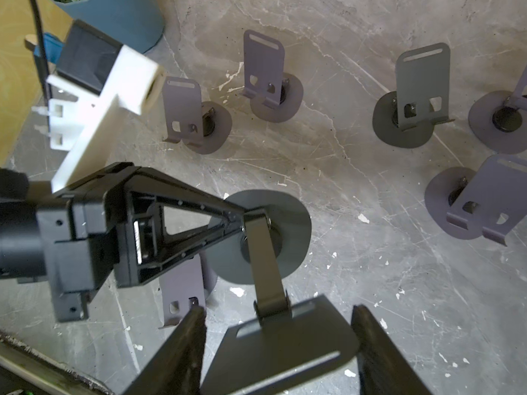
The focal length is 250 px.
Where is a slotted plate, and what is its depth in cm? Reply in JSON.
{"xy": [511, 184], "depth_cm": 24.7}
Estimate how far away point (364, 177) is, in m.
0.354
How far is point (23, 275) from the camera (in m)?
0.145
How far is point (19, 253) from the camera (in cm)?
13.8
